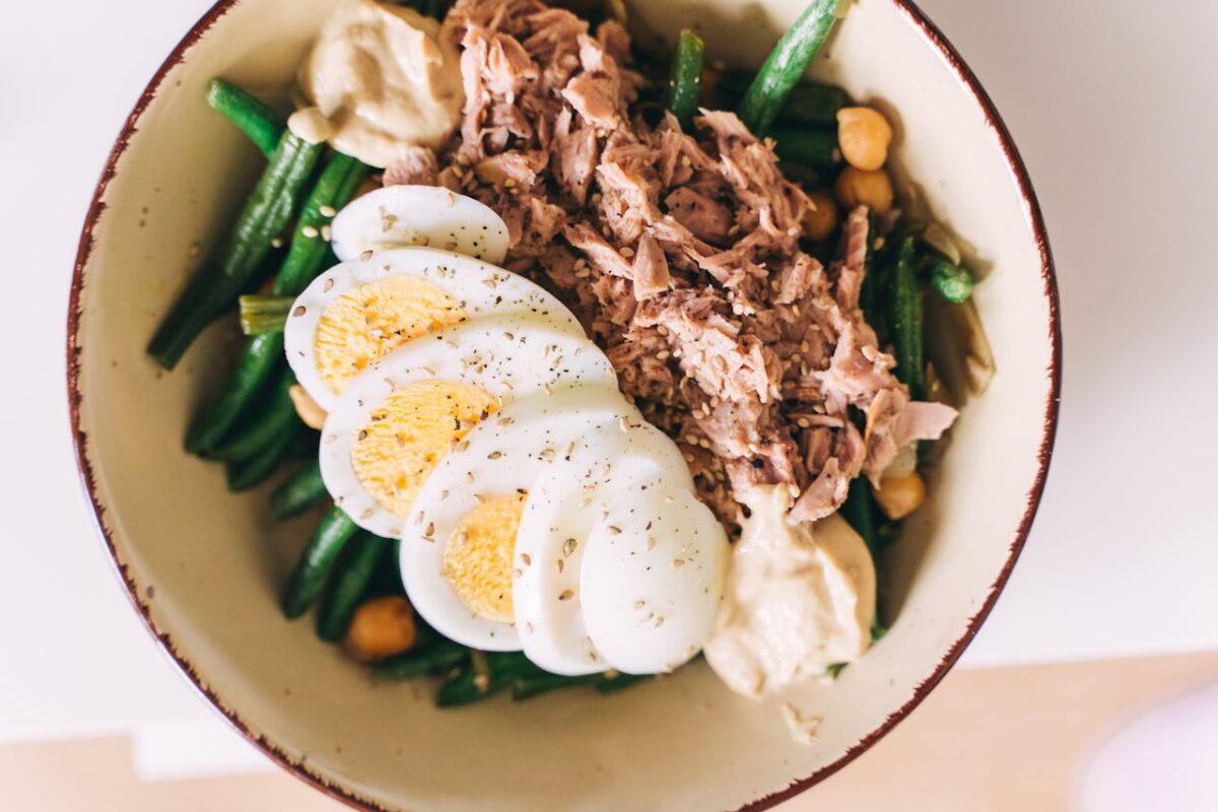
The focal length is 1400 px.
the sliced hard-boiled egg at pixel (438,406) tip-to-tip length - 4.8 centimetres
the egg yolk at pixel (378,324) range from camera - 23.8 centimetres
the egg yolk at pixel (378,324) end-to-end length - 2.4 centimetres
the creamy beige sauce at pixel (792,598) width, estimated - 3.3 centimetres
